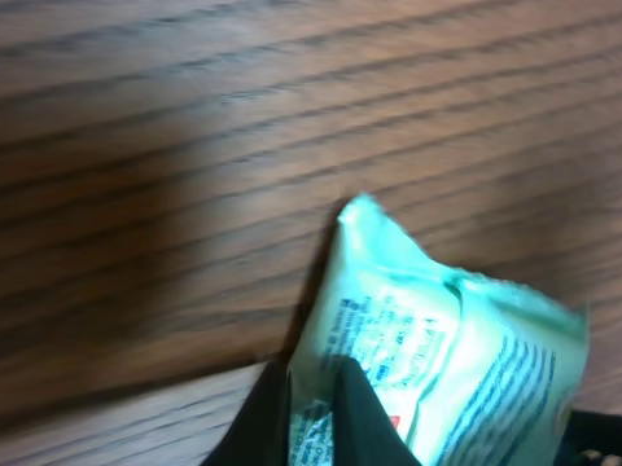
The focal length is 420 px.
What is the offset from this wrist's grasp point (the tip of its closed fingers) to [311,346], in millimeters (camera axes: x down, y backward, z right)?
(-8, -2, 2)

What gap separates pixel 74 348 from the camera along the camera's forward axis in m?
0.088

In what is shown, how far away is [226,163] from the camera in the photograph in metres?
0.093

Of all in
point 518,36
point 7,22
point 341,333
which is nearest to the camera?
point 7,22

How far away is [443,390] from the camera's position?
0.102 metres

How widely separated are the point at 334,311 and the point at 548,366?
60 mm

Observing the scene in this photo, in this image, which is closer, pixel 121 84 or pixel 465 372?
pixel 121 84

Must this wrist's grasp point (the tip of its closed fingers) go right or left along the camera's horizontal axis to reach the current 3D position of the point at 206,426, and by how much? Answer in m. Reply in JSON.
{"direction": "left", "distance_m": 0.024}

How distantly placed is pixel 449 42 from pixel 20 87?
97mm

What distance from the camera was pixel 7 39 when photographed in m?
0.074

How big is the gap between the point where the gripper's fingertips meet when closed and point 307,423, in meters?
0.009

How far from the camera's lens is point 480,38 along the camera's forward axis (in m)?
0.112

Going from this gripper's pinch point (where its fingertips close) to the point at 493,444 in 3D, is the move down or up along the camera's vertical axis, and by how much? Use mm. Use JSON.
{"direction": "down", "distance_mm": 20}

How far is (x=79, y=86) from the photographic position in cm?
7.9

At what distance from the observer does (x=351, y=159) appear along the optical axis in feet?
0.342

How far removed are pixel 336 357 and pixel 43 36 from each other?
8.7cm

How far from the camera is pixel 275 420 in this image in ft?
0.221

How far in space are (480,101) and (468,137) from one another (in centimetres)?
1.0

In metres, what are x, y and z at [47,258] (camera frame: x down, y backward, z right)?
(0.005, -0.083, -0.053)

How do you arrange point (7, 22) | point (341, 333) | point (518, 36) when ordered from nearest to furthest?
point (7, 22) < point (341, 333) < point (518, 36)

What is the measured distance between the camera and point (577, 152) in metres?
0.134

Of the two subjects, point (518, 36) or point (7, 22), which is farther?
point (518, 36)

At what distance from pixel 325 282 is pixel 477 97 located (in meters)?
0.066

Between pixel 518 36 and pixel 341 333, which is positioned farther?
pixel 518 36

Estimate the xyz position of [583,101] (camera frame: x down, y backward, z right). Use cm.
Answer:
(-4.1, -13.1, 8.5)

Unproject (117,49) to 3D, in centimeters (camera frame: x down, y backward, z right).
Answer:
(-3.6, -8.1, -3.8)

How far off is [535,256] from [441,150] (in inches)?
2.08
